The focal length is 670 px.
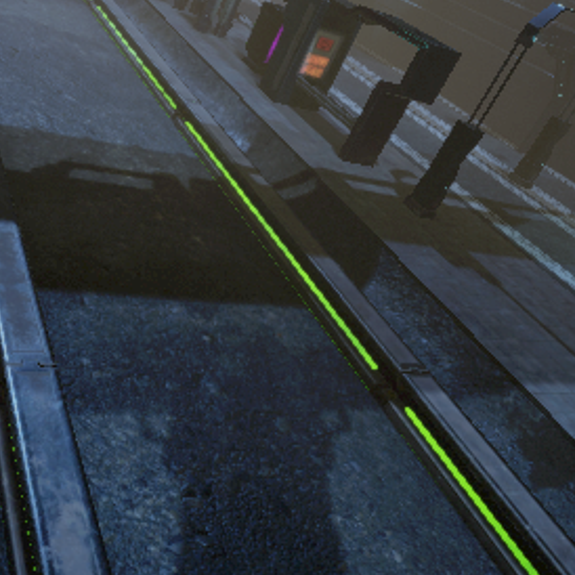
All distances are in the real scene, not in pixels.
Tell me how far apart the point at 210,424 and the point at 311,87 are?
12675mm

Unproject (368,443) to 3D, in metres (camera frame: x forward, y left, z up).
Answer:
(11.58, -1.07, -2.23)

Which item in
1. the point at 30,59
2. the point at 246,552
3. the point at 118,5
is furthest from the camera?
the point at 118,5

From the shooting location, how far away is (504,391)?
13.1 metres

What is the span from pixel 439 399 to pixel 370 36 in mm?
28729

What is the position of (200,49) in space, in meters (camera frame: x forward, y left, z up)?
(22.09, 2.95, 8.22)

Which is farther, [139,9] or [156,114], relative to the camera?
[139,9]

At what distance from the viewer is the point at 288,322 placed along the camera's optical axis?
13.2 meters

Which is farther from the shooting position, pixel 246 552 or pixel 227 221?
pixel 227 221

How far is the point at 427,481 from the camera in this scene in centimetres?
1159

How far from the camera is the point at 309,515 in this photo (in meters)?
9.83

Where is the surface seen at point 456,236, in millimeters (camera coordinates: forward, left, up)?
(17653, -3891, 1439)

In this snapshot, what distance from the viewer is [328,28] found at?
19707 millimetres

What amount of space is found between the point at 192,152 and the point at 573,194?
50.7 feet

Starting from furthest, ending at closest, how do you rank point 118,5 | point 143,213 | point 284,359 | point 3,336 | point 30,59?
point 118,5
point 30,59
point 143,213
point 284,359
point 3,336

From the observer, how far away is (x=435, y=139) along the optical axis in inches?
986

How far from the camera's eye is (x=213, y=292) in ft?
41.8

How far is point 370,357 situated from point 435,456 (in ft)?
6.44

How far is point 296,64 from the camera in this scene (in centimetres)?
1995

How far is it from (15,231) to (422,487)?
7.17 meters

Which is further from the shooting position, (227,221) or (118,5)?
(118,5)

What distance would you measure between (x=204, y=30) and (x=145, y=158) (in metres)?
10.5

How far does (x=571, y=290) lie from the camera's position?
709 inches
